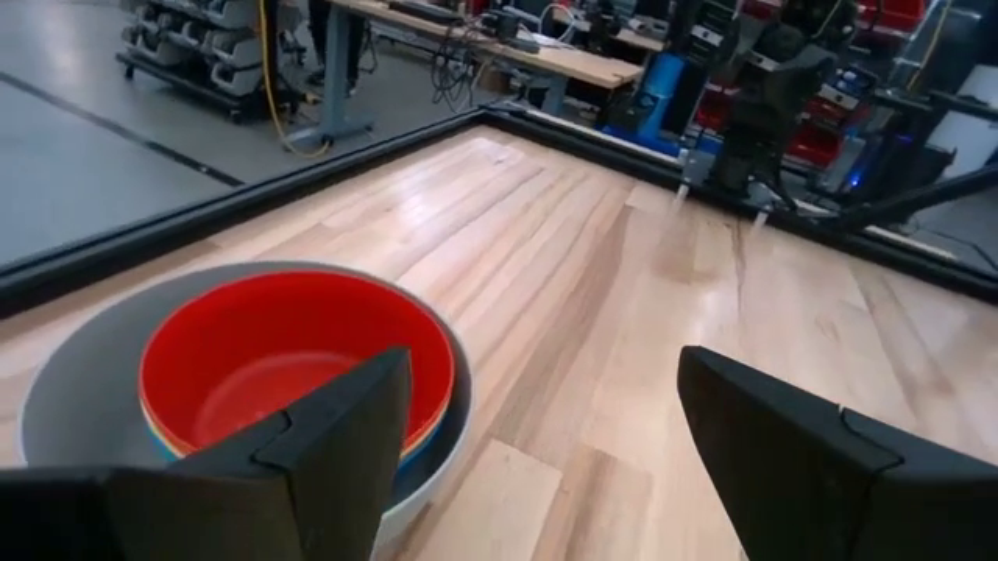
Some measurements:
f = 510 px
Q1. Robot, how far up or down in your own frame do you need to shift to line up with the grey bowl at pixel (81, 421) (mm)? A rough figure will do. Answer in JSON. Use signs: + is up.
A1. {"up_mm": -51}

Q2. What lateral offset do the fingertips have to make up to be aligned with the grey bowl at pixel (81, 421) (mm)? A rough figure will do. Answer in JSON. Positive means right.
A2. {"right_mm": -160}

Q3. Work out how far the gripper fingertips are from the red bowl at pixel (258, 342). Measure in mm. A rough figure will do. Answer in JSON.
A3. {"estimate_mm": 189}

